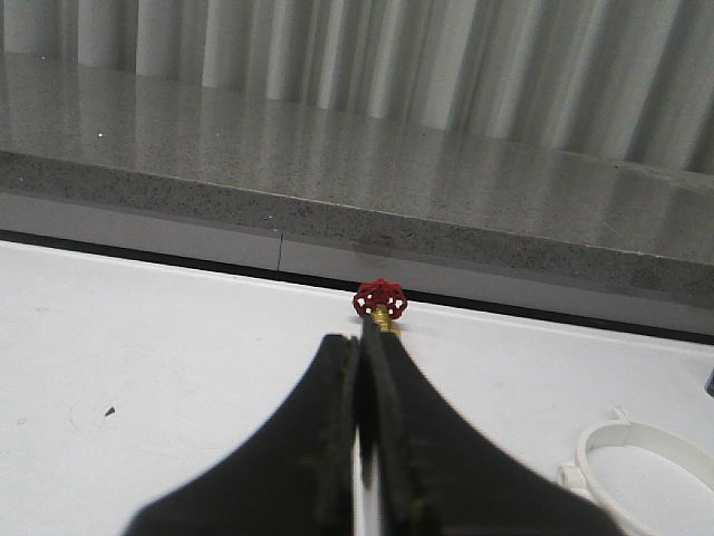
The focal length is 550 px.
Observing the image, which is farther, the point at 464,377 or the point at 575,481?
the point at 464,377

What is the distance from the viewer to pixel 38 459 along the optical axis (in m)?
0.326

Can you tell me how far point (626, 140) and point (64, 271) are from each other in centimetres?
101.6

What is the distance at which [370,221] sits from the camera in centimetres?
55.9

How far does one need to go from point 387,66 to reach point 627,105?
1.557 ft

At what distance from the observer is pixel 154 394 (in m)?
0.394

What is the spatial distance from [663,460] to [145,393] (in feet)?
1.286

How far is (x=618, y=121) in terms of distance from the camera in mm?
1091

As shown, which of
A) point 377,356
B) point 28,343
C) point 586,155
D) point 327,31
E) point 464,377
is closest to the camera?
point 377,356

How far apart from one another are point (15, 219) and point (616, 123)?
103.6cm

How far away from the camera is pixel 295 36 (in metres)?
1.030

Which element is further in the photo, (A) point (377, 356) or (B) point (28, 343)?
(B) point (28, 343)

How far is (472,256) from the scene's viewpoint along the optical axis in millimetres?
569

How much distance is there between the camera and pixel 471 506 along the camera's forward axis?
0.197 ft

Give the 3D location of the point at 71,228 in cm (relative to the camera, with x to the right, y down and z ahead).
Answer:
(-30.1, -1.6, 58.0)

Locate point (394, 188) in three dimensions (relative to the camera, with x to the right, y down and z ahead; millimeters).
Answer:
(43, -65, 641)

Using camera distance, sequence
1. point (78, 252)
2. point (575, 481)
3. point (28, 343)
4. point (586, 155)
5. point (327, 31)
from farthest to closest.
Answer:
point (586, 155) → point (327, 31) → point (78, 252) → point (28, 343) → point (575, 481)

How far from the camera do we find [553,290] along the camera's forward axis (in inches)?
23.69

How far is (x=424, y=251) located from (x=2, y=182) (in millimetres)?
430

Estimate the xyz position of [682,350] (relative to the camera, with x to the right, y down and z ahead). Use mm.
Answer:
(350, 115, 596)

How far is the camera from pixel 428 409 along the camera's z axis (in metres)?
0.087

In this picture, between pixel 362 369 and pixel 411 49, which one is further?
pixel 411 49

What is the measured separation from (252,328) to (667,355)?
431mm
